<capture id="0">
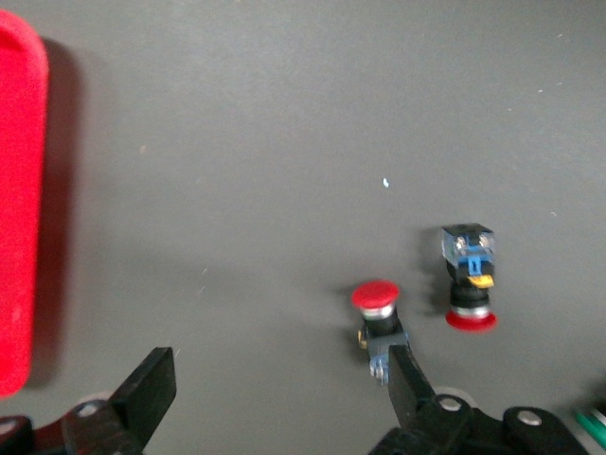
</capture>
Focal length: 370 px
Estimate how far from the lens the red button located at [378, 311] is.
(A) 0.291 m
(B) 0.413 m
(A)
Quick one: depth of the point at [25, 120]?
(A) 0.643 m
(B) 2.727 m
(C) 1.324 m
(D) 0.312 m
(D)
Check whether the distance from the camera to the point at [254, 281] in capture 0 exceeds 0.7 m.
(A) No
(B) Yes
(A)
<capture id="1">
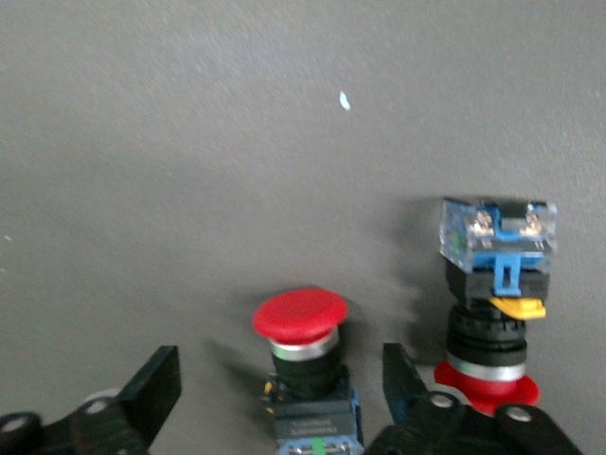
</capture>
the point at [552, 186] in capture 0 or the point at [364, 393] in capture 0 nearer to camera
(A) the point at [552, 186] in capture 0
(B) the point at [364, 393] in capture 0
(A)
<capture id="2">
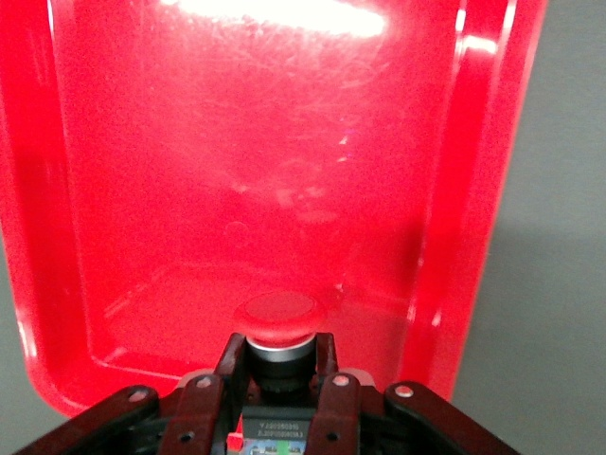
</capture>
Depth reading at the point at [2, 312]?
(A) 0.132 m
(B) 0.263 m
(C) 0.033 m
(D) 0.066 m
(B)
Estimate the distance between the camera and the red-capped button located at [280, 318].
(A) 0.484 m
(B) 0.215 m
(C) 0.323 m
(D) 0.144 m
(D)
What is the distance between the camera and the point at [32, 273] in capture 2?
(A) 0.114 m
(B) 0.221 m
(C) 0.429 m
(B)
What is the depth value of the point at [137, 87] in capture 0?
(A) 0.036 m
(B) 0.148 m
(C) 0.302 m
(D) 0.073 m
(C)
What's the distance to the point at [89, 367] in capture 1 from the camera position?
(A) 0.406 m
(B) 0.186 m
(B)
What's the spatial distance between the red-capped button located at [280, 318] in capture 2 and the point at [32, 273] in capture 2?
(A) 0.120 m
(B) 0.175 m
(B)
